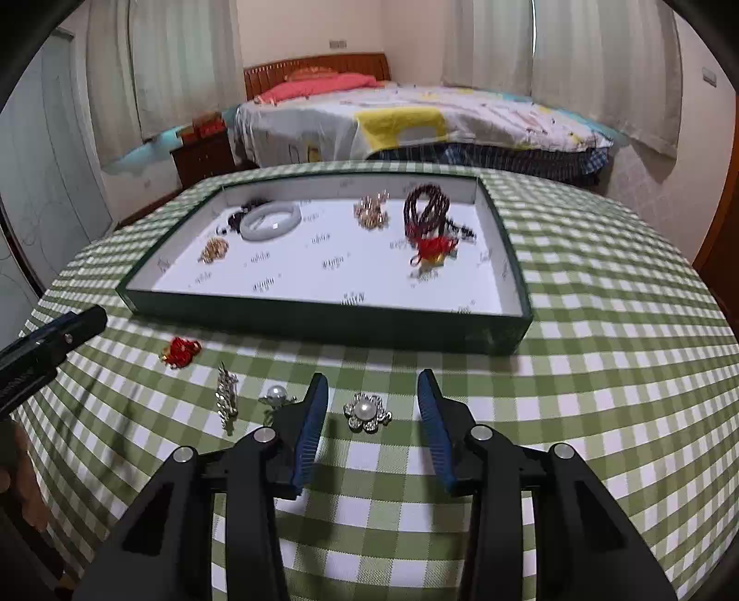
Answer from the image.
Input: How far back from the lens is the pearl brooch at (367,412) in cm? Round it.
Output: ~14 centimeters
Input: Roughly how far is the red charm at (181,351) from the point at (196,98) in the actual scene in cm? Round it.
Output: ~244 centimeters
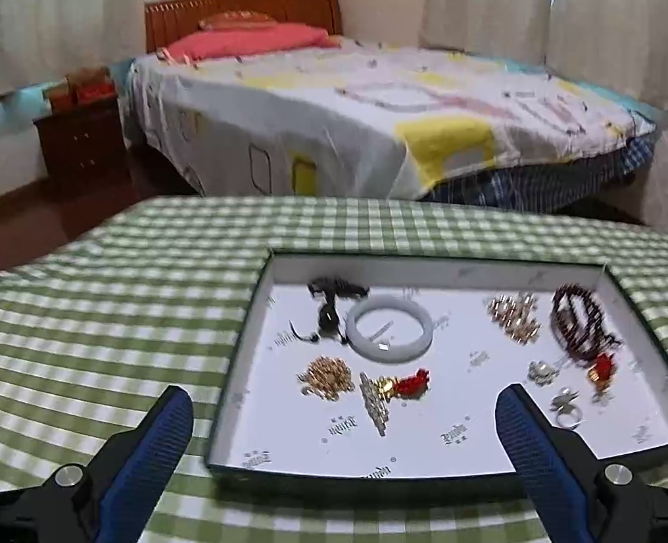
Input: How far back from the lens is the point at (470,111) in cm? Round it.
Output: ~70 centimeters
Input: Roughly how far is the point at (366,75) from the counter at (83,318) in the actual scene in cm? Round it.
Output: ~96 centimeters
